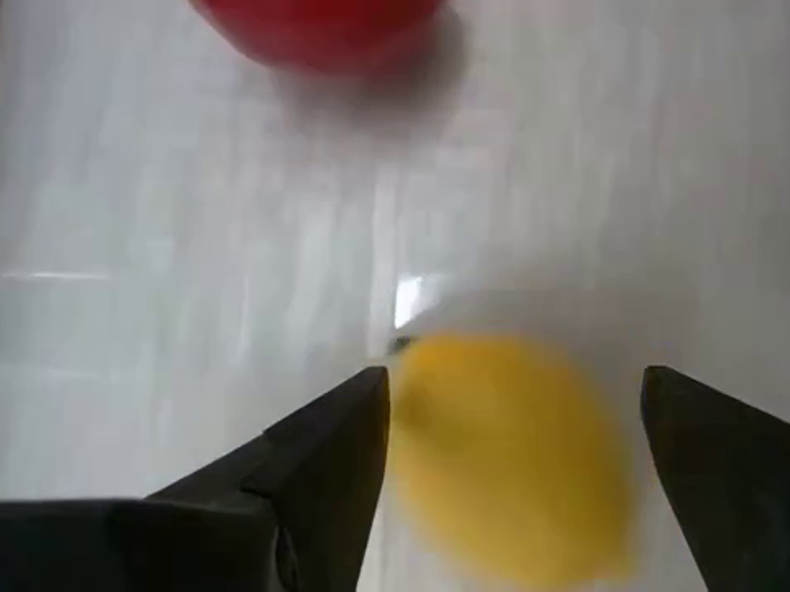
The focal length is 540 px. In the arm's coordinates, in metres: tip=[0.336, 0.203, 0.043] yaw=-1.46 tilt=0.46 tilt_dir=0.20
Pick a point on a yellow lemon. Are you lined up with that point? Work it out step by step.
Yellow lemon: at (504, 453)
Spot straight below the gripper: (512, 388)
Gap right in the image ≈ -0.003 m
Gap up in the image ≈ -0.016 m
Image right, in the arm's axes = (cos(yaw), sin(yaw)) = (cos(-1.46), sin(-1.46)) = (0.111, -0.994)
Image up, in the arm's axes = (-sin(yaw), cos(yaw)) = (0.994, 0.111)
Move = gap right × image right + gap up × image up = -0.003 × (0.111, -0.994) + (-0.016) × (0.994, 0.111) = (-0.016, 0.001) m
New position = tip + move = (0.336, 0.203) + (-0.016, 0.001) = (0.320, 0.204) m
Length of the move = √((-0.016)² + 0.001²) = 0.016 m
Lined up (within 0.02 m)? 0.016 < 0.02, so yes
